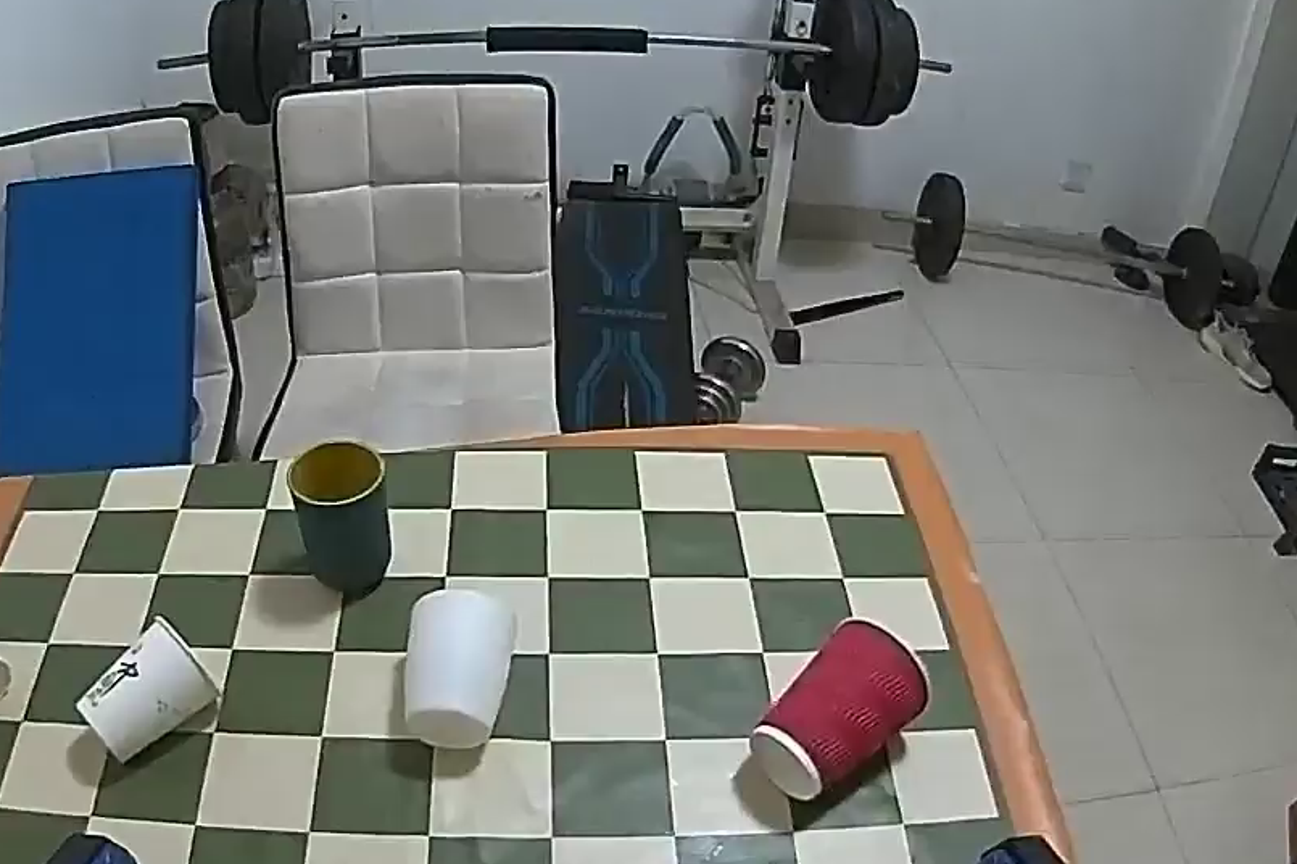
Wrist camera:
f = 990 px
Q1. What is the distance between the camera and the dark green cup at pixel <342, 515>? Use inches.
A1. approx. 26.8 in

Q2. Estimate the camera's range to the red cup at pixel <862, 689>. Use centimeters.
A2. approx. 60.9 cm

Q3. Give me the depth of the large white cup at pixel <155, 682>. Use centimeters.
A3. approx. 61.6 cm

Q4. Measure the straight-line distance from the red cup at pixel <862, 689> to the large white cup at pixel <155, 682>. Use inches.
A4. approx. 18.2 in

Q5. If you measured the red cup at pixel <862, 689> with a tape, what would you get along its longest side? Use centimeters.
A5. approx. 12.3 cm

